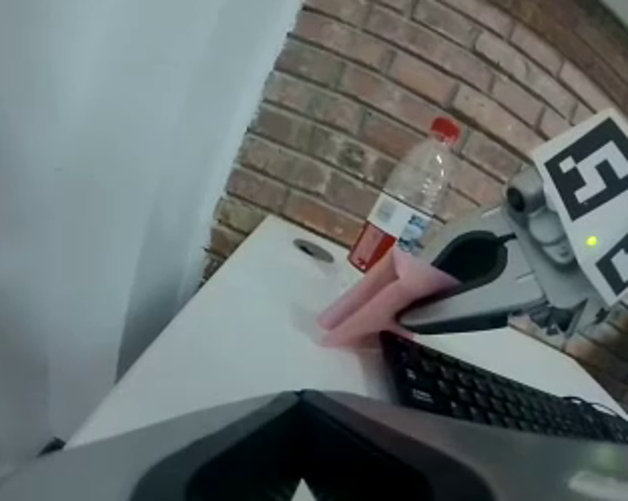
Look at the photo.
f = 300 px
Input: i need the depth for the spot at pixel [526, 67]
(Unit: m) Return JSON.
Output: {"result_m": 0.446}
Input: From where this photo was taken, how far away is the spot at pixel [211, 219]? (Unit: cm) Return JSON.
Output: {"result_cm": 53.8}
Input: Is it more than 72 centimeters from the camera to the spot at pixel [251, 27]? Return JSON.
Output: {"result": false}
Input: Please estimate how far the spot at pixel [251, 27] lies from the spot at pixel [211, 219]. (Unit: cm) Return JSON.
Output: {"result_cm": 33.0}
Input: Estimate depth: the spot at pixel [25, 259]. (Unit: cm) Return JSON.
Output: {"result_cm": 27.2}
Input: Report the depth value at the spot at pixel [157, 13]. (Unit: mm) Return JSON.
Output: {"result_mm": 235}
